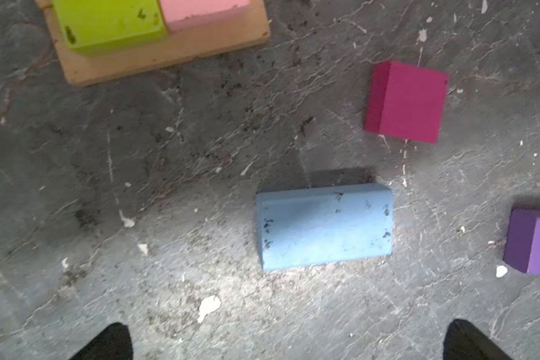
Question: Hey, can you tell me if the magenta cube at [407, 103] is narrower than 0.05 m? Yes or no?
Answer: yes

Question: Given that the light blue block at [325, 226] won't move, must the magenta cube at [407, 103] go left or right to reach it?
Answer: left

Question: Which way, up or down in the image, would the light blue block at [325, 226] have to slide to end up at the magenta cube at [407, 103]?
Answer: up

